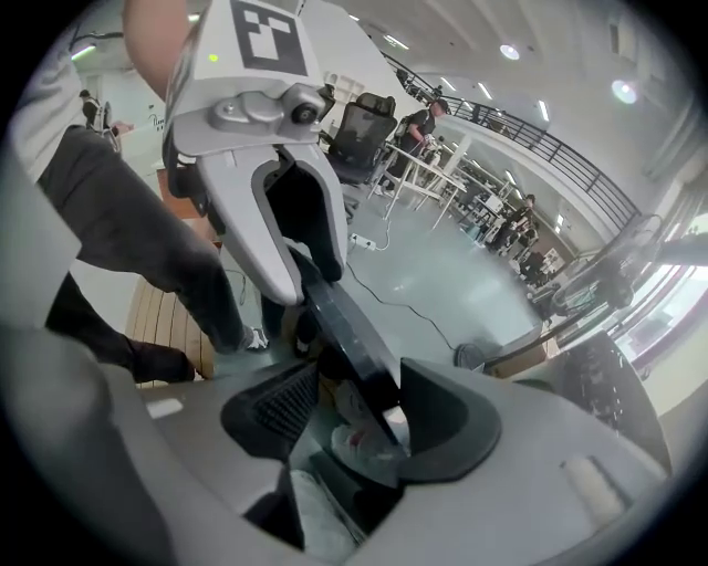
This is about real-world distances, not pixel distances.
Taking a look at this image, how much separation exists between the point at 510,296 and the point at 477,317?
1529 mm

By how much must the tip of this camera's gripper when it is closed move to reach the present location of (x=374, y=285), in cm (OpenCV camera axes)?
(12.8, -0.1, 104.4)

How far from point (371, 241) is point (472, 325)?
119.8 cm

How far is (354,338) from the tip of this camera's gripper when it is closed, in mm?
27

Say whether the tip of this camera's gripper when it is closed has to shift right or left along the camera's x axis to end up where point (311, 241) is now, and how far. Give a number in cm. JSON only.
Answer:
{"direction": "left", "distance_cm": 3.2}

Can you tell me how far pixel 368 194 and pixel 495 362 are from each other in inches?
90.90

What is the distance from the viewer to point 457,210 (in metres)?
3.628

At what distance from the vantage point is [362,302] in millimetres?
1021

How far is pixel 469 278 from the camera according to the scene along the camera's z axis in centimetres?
187.6

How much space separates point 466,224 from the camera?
3.321m

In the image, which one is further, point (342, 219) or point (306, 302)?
point (342, 219)

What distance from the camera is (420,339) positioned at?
1.001m

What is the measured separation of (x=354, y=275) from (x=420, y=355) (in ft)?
2.193

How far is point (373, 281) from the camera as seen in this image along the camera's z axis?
1.175 m

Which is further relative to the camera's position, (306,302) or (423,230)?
(423,230)

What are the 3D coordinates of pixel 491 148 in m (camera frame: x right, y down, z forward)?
(3.791, -3.654, 3.188)

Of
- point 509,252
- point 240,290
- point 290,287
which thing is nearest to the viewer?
point 290,287

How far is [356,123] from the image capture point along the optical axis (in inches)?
46.82

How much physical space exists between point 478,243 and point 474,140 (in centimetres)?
334.8

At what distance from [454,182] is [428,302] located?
1587 mm

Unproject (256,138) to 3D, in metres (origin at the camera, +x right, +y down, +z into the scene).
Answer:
(-0.060, -0.082, 0.072)

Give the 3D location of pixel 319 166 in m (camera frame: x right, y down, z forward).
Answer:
(-0.030, -0.088, 0.115)

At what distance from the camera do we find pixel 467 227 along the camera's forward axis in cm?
324.4

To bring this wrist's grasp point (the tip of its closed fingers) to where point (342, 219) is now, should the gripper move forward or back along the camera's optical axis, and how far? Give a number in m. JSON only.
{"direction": "forward", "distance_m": 0.026}

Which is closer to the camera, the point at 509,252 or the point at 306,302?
the point at 306,302

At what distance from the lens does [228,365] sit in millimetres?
538

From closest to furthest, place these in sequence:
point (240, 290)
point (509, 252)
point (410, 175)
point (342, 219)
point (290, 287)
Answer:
point (290, 287) → point (342, 219) → point (240, 290) → point (410, 175) → point (509, 252)
